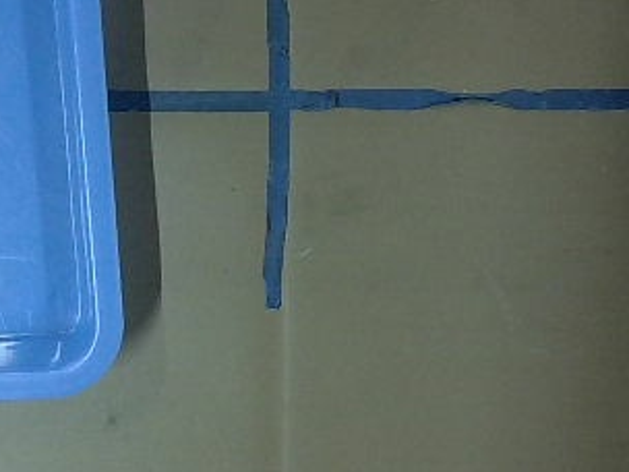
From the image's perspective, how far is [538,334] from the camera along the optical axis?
486 mm

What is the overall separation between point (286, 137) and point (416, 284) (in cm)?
9.7

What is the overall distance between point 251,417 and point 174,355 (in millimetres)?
50

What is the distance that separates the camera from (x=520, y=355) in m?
0.49

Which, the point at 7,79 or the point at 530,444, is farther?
the point at 530,444

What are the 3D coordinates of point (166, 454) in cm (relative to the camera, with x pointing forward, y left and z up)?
(48.9, 7.6, -11.2)

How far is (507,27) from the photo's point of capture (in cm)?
45.6

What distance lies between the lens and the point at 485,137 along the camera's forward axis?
465 mm

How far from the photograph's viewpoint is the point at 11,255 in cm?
46.4

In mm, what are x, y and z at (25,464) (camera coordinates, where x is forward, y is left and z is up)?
(487, 149, -118)

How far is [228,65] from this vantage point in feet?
1.48

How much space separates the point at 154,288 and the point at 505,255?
0.567 ft

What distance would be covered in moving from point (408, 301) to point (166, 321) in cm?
12.0

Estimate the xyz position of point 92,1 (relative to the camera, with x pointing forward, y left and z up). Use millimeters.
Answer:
(414, 97, 103)

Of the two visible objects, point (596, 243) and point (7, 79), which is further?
point (596, 243)

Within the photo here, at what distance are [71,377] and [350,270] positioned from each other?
0.472 feet

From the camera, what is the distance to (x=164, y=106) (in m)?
0.45

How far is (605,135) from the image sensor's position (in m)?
0.47

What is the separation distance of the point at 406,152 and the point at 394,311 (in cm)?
7.9

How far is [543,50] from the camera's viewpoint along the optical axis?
459mm
